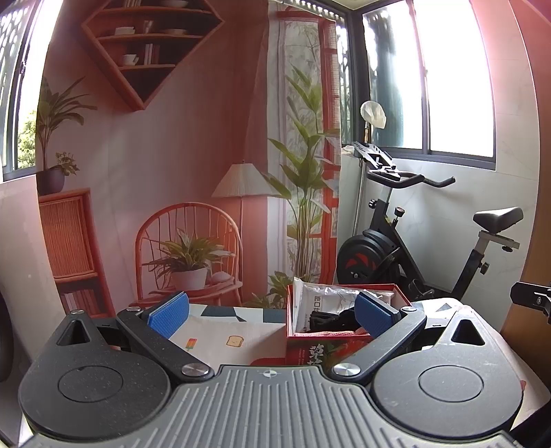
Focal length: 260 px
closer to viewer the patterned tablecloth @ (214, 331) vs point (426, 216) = the patterned tablecloth @ (214, 331)
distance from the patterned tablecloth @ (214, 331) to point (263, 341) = 15 cm
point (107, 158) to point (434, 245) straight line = 161 cm
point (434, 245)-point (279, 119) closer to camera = point (279, 119)
